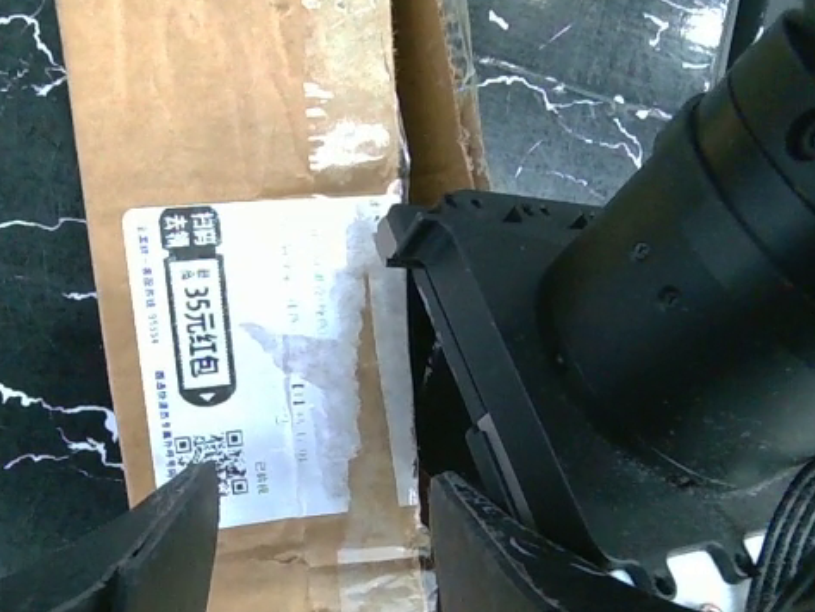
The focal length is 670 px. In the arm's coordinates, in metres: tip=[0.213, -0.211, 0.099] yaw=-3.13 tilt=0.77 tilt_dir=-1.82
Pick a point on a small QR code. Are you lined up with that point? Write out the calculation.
Small QR code: at (221, 447)
Where the gripper would land if lowered straight down: (313, 473)
Offset right in the image ~ -0.022 m
Offset up in the image ~ 0.007 m
Image right, in the arm's axes = (cos(yaw), sin(yaw)) = (cos(-3.13), sin(-3.13)) = (-1.000, -0.012)
Image up, in the arm's axes = (-sin(yaw), cos(yaw)) = (0.012, -1.000)
Move = offset right * image right + offset up * image up = -0.022 * (-1.000, -0.012) + 0.007 * (0.012, -1.000) = (0.022, -0.007) m
New position = tip + move = (0.213, -0.211) + (0.022, -0.007) = (0.235, -0.218) m
Distance to move = sqrt(0.022**2 + (-0.007)**2) = 0.023 m
Lined up (within 0.02 m)? 0.023 >= 0.02, so no
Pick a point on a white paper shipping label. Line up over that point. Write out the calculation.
White paper shipping label: at (248, 290)
Where the gripper would land if lowered straight down: (313, 473)
Offset right in the image ~ -0.015 m
Offset up in the image ~ 0.044 m
Image right, in the arm's axes = (cos(yaw), sin(yaw)) = (cos(-3.13), sin(-3.13)) = (-1.000, -0.012)
Image up, in the arm's axes = (-sin(yaw), cos(yaw)) = (0.012, -1.000)
Move = offset right * image right + offset up * image up = -0.015 * (-1.000, -0.012) + 0.044 * (0.012, -1.000) = (0.016, -0.044) m
New position = tip + move = (0.213, -0.211) + (0.016, -0.044) = (0.229, -0.255) m
Distance to move = sqrt(0.016**2 + (-0.044)**2) = 0.047 m
Already lined up (within 0.02 m)? 0.047 >= 0.02, so no
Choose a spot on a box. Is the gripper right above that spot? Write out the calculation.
Box: at (240, 149)
Where the gripper would land if lowered straight down: (313, 473)
Offset right in the image ~ -0.018 m
Offset up in the image ~ 0.074 m
Image right, in the arm's axes = (cos(yaw), sin(yaw)) = (cos(-3.13), sin(-3.13)) = (-1.000, -0.012)
Image up, in the arm's axes = (-sin(yaw), cos(yaw)) = (0.012, -1.000)
Move = offset right * image right + offset up * image up = -0.018 * (-1.000, -0.012) + 0.074 * (0.012, -1.000) = (0.019, -0.074) m
New position = tip + move = (0.213, -0.211) + (0.019, -0.074) = (0.232, -0.285) m
Distance to move = sqrt(0.019**2 + (-0.074)**2) = 0.076 m
Lined up (within 0.02 m)? 0.076 >= 0.02, so no
